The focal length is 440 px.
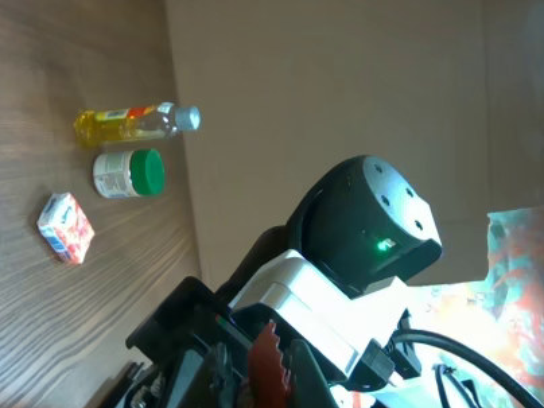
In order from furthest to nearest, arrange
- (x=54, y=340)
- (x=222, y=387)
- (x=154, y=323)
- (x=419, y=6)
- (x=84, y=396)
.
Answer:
(x=419, y=6) > (x=84, y=396) > (x=54, y=340) > (x=154, y=323) > (x=222, y=387)

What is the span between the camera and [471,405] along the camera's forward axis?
1.274 ft

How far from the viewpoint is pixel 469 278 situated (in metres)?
0.989

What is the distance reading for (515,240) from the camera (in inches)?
76.07

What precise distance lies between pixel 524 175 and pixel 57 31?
913 millimetres

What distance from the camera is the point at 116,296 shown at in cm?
64.8

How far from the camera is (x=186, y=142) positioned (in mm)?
991

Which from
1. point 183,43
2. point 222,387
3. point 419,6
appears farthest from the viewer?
point 183,43

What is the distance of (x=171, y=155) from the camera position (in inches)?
35.80

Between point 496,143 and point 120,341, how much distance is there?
824mm

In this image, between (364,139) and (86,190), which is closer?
(86,190)

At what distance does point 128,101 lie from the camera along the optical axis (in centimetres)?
73.1

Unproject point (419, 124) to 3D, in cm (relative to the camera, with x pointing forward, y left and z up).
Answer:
(93.3, -31.1, 16.8)

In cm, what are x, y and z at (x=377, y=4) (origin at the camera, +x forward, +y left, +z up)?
(89.7, -21.4, 40.5)

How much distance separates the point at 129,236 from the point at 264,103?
43.1 cm

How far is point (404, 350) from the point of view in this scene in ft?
0.957

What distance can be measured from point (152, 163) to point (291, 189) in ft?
1.410

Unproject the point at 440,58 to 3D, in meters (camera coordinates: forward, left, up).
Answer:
(0.902, -0.344, 0.296)

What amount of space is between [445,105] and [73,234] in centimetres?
76.1

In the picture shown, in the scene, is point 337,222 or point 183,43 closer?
point 337,222

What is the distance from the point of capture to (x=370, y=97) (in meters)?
0.932

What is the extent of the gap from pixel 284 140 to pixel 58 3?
52.6 centimetres

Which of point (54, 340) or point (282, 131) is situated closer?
point (54, 340)
